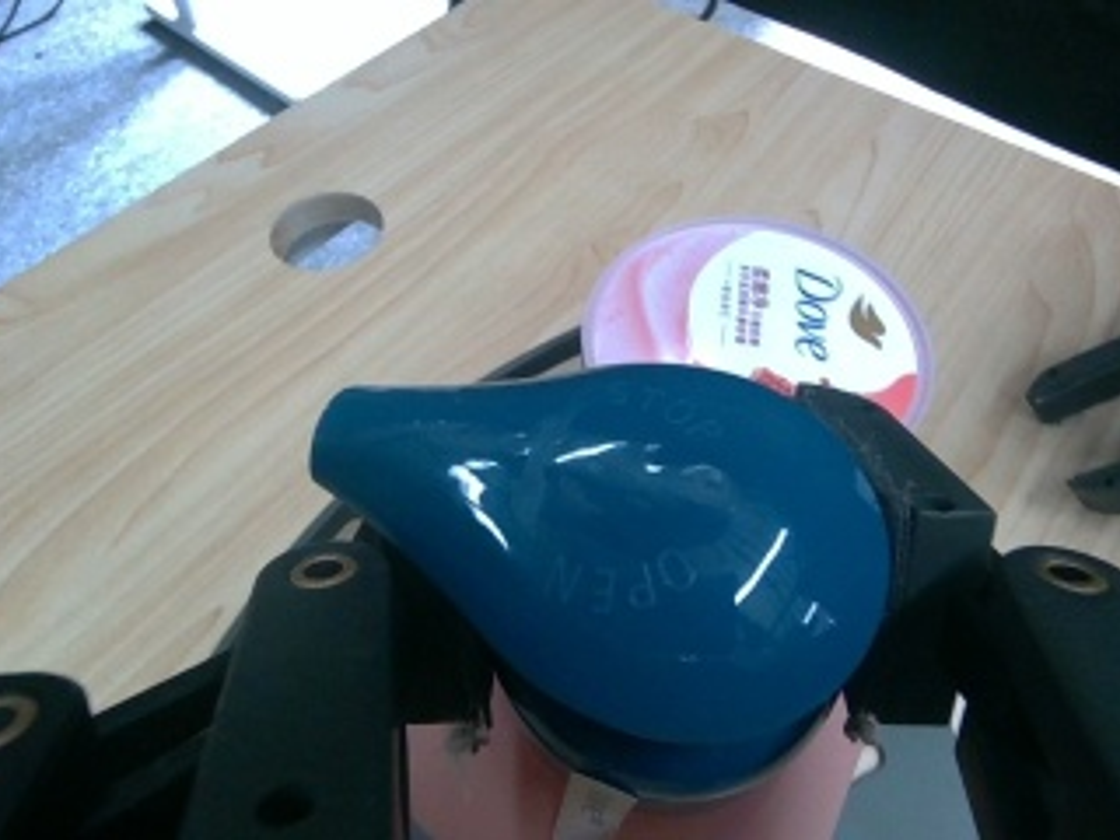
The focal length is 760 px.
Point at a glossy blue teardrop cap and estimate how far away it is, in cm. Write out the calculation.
Position in the image: (628, 505)
Edges: (404, 554), (887, 554)
Apparent span = 887 - 404 = 483 px
Real span ~ 4.7 cm
Depth = focal length * real span / apparent span = 760 * 4.7 / 483 = 7.4 cm
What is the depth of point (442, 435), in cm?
7.6
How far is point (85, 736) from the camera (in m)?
0.06
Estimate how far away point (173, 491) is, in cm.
26.5
